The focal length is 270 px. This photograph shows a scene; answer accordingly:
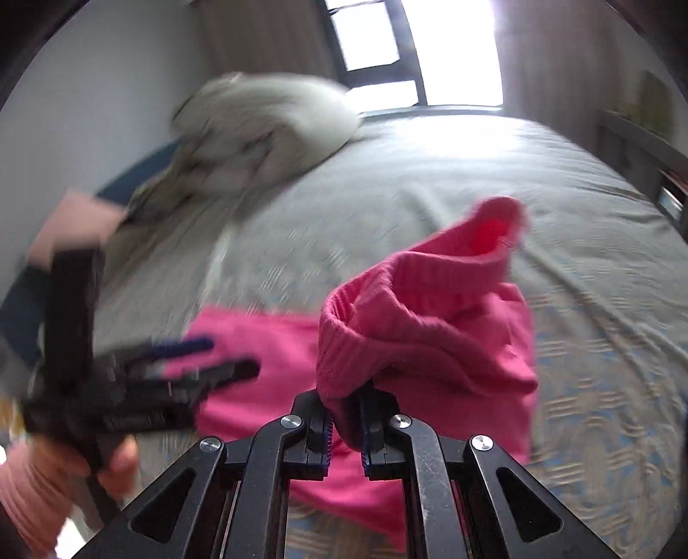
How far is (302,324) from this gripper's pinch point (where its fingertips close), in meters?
0.161

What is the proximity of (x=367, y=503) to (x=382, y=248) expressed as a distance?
0.302 m

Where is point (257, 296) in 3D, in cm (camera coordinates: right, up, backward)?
(-12.3, 0.2, -35.8)

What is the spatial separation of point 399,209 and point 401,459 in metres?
0.410

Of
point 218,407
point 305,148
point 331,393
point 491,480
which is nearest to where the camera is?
point 491,480

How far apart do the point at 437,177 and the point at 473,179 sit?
0.249ft

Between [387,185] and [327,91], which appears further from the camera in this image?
[327,91]

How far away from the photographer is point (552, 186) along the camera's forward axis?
15.13 inches

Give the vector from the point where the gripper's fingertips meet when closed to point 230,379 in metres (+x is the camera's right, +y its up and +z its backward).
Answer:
(-0.068, -0.010, -0.009)

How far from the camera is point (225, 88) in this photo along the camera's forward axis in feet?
1.797

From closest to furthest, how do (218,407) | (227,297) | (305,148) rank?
(218,407), (227,297), (305,148)

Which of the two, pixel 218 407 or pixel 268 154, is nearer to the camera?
pixel 218 407

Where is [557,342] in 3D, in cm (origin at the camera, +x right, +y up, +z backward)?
(19.6, -4.1, -18.8)

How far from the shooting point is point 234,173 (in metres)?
0.710

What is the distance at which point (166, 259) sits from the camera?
1.854ft

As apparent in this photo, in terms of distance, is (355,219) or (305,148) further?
(305,148)

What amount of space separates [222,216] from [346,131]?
21.03 inches

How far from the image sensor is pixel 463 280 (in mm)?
118

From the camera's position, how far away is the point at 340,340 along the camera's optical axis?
97mm

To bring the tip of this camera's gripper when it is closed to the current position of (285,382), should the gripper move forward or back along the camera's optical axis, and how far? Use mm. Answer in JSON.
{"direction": "forward", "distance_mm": 99}

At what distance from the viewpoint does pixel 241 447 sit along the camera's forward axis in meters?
0.070

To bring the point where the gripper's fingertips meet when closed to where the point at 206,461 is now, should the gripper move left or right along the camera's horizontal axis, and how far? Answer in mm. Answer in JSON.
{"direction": "left", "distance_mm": 42}

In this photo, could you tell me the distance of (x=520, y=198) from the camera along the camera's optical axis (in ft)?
1.218

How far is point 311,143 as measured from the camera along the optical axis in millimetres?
629

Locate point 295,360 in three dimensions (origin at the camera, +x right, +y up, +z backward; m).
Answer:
(-0.048, -0.058, -0.243)

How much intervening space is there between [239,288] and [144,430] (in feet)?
1.054

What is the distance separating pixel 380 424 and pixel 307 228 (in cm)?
41.5
